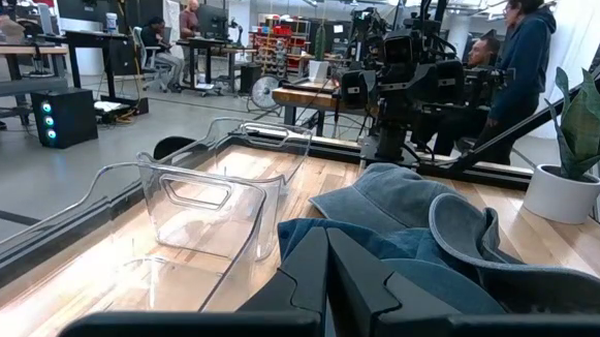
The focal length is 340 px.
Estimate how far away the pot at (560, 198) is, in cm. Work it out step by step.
Real size: about 7.6 cm
Edge pixels: (554, 221), (568, 178)
Size in pixels = sqrt((568 - 554)^2 + (221 - 178)^2) = 45 px
Depth = focal length * real size / size in pixels = 340 * 7.6 / 45 = 57.4 cm
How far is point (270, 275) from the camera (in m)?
0.36
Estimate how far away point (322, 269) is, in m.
0.07
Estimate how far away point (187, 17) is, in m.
4.33
